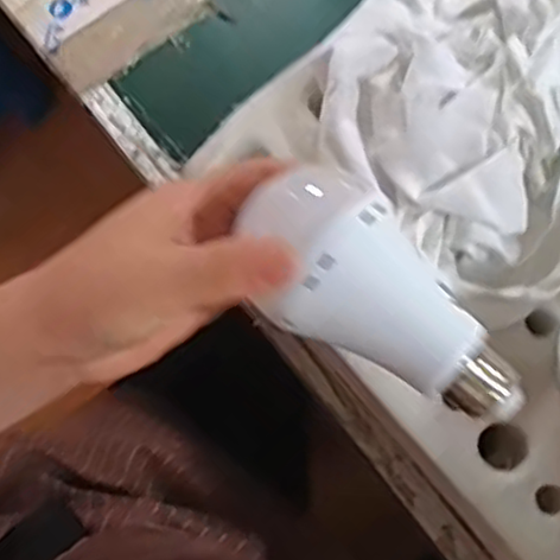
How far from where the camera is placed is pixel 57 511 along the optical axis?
1.408 ft

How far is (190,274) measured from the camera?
30.0cm

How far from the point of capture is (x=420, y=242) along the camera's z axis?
1.408 ft

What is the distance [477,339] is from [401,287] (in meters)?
0.035

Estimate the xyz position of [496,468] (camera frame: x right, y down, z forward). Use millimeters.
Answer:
(114, 100, 432)

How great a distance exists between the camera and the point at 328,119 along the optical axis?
1.477 ft

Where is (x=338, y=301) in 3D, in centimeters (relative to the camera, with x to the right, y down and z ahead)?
(2.1, 0.8, 29.6)

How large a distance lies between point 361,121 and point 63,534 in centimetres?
27.5

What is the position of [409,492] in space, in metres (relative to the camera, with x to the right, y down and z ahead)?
(0.078, 0.129, 0.493)

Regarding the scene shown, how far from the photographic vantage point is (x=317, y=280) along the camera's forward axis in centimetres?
29.4

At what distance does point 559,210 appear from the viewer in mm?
433

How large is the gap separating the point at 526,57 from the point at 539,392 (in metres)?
0.176

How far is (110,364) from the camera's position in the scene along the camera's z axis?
33.8cm

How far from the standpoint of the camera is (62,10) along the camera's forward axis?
57.6 cm

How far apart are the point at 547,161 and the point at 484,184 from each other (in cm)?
3.7

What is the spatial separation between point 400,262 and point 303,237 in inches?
1.45

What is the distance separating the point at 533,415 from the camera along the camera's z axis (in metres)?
0.441
